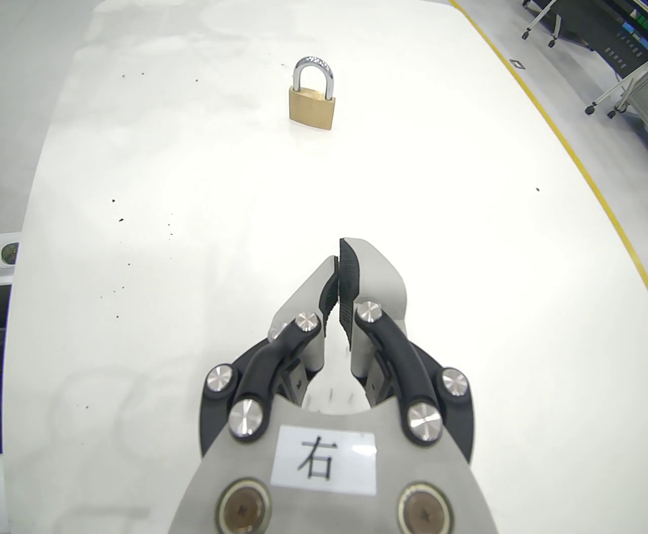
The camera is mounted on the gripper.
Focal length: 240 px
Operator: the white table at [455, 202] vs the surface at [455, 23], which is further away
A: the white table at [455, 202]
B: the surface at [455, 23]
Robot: B
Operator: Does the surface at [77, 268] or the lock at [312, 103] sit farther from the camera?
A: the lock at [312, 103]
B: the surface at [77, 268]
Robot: A
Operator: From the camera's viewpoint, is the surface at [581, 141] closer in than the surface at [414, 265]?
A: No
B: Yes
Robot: A
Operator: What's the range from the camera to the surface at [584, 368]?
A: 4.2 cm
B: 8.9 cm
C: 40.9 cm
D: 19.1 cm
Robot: D
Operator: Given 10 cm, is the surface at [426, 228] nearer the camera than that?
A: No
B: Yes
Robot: A
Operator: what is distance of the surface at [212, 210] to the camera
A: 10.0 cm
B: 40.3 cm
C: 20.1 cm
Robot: C
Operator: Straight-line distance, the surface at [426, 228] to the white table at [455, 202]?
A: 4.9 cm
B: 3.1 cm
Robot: A
